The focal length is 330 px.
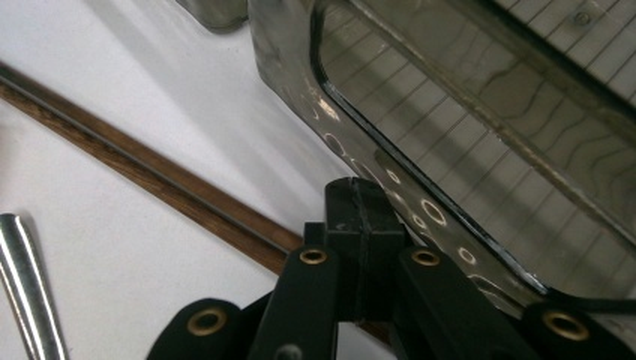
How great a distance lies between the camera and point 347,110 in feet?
0.29

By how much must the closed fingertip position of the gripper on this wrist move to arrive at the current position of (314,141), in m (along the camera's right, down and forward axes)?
(-0.010, -0.021, 0.009)

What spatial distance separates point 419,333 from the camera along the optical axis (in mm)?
66

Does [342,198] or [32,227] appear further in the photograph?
[32,227]

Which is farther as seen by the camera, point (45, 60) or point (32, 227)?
point (45, 60)

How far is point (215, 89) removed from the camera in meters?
0.13

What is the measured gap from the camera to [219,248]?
107 millimetres

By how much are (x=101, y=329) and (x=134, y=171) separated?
51 mm

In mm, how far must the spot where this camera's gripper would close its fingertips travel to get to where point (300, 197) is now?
15

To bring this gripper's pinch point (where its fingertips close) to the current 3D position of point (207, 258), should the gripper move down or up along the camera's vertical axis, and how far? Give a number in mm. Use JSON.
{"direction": "down", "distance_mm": 19}

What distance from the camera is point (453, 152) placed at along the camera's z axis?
12.0 centimetres

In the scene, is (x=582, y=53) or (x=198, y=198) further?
(x=582, y=53)

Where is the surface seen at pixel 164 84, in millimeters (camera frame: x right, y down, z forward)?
(-60, -37, 126)

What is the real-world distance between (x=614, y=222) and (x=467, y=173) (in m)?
0.07

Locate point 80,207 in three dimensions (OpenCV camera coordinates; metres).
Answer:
(-0.080, 0.009, 0.109)

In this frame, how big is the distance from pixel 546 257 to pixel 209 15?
0.15 m

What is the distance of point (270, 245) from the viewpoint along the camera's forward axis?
0.11m

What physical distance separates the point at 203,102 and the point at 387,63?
0.244 ft

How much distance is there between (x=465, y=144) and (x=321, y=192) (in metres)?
0.06

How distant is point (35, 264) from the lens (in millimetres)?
103

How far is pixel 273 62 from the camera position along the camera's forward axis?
0.348 feet

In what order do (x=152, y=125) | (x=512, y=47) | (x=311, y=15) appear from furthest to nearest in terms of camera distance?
(x=152, y=125), (x=311, y=15), (x=512, y=47)

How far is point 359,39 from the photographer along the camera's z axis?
135 millimetres

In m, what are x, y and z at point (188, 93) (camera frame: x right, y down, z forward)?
(-0.050, -0.033, 0.125)

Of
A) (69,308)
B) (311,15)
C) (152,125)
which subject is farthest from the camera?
(152,125)

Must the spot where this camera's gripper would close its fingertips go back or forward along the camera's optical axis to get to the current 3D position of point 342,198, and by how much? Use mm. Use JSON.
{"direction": "back", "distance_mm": 26}

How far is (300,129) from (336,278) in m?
0.07
